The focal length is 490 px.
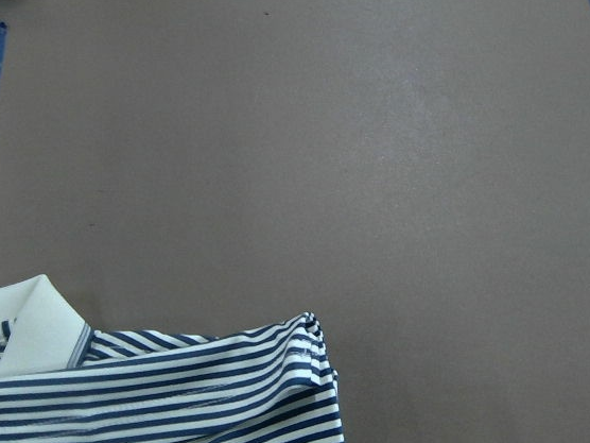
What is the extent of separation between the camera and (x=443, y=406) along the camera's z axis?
0.241 meters

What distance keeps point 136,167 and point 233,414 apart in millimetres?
154

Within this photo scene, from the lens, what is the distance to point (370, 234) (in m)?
0.273

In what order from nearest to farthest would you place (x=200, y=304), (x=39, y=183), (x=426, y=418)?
1. (x=426, y=418)
2. (x=200, y=304)
3. (x=39, y=183)

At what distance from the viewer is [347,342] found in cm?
25.5

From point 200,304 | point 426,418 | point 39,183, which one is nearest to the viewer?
point 426,418

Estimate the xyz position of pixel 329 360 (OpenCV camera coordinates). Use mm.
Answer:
(18, 71, 253)

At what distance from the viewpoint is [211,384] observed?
0.813ft

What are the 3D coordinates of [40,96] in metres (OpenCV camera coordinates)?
(-0.165, -0.082, 0.321)

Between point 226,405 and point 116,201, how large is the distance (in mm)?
134

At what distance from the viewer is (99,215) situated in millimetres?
290

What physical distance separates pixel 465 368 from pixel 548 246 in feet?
0.264

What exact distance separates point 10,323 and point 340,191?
19.0 centimetres

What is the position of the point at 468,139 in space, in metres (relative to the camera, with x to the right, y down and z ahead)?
(0.103, -0.048, 0.287)

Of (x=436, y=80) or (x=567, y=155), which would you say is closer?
(x=567, y=155)

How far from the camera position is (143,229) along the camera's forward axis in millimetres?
285

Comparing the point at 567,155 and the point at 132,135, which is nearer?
the point at 567,155

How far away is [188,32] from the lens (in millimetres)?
330

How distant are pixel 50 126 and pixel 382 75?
0.696 ft

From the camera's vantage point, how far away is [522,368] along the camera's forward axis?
24.4 cm

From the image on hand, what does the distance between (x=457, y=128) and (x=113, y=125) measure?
0.212 metres

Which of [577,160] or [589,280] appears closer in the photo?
[589,280]

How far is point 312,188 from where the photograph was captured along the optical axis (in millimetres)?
285
